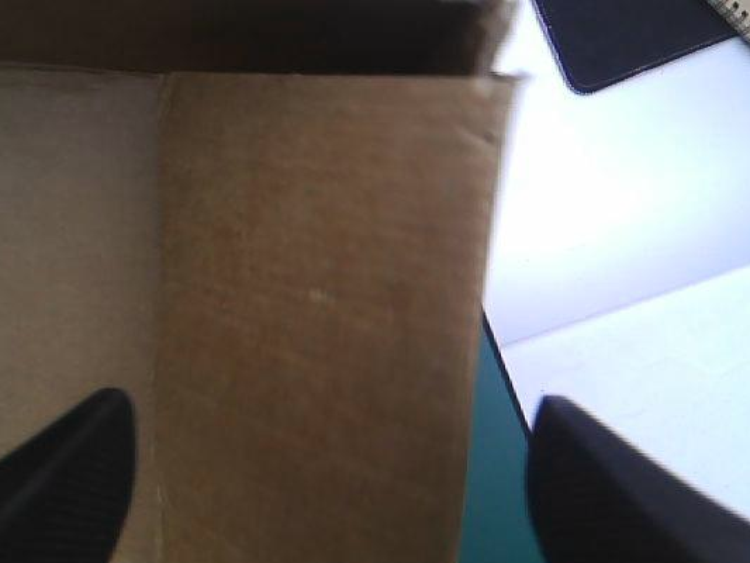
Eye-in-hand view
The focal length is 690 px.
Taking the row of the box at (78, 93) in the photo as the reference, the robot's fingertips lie below it.
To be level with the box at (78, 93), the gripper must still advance 16 cm.
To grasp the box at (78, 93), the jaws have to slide left.
